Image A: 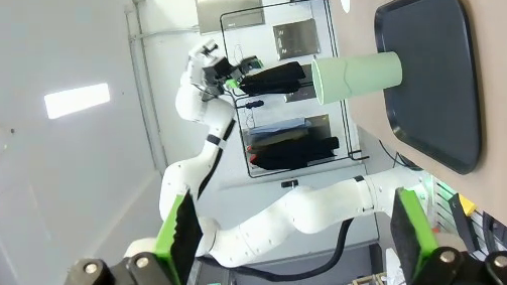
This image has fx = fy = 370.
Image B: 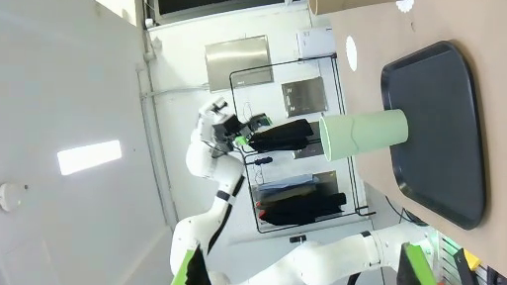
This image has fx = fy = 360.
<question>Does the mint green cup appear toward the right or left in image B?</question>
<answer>right</answer>
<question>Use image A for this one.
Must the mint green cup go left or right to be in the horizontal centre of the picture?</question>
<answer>left</answer>
